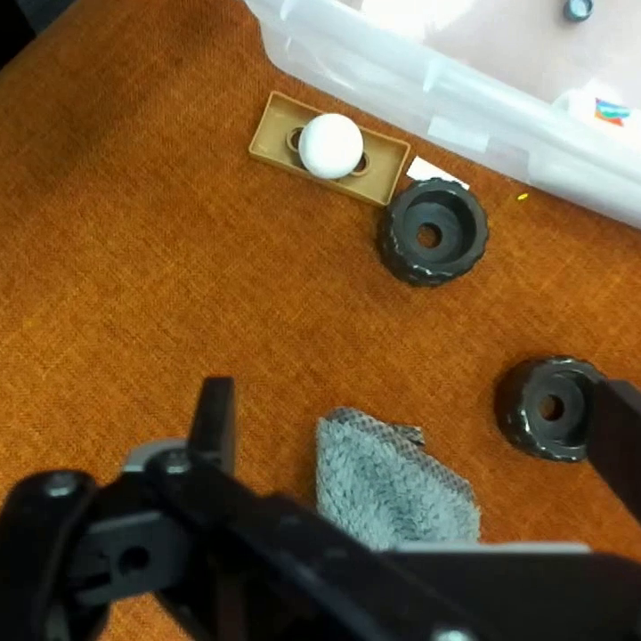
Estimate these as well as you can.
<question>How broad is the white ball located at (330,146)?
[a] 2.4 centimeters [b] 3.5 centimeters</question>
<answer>b</answer>
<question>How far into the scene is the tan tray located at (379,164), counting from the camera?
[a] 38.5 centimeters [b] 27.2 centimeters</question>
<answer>a</answer>
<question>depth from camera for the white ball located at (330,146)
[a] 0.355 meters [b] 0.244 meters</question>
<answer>a</answer>
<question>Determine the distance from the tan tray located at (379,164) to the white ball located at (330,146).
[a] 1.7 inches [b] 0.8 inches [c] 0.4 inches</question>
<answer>a</answer>
